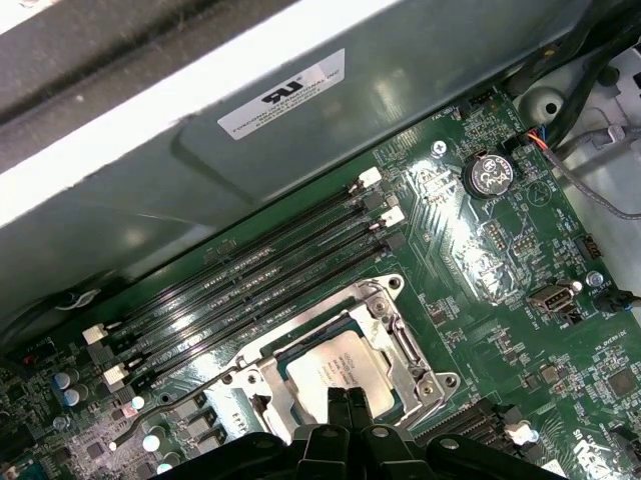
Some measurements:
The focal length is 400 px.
Query: How long would a straight line from the gray wall at (200, 200) to the white sticker at (282, 95) be?
(A) 3 centimetres
(B) 6 centimetres
(C) 12 centimetres
Result: B
Query: quick q: the gray wall at (200, 200) farther from cam than the thin lever at (164, 408)?
(A) Yes
(B) No
Result: B
Query: Tell me which of the round battery at (489, 175) and pixel (256, 100) is more distant from the lens.
(A) the round battery at (489, 175)
(B) pixel (256, 100)
Result: A
Query: Depth-wise, pixel (205, 67) or pixel (633, 246): which comes first?
(A) pixel (205, 67)
(B) pixel (633, 246)
Result: A
Query: how far away is the white sticker at (282, 95) from the camera in this shot
(A) 4 centimetres
(B) 9 centimetres
(C) 2 centimetres
Result: B
Query: Find the depth of pixel (593, 85).
(A) 45 centimetres
(B) 21 centimetres
(C) 4 centimetres
(D) 10 centimetres
Result: B
Query: Depth estimate for pixel (552, 337), please.
(A) 7 centimetres
(B) 12 centimetres
(C) 19 centimetres
Result: C
Query: Give the depth of pixel (409, 371) relative to the camera.
(A) 39 centimetres
(B) 9 centimetres
(C) 19 centimetres
(D) 5 centimetres
Result: C
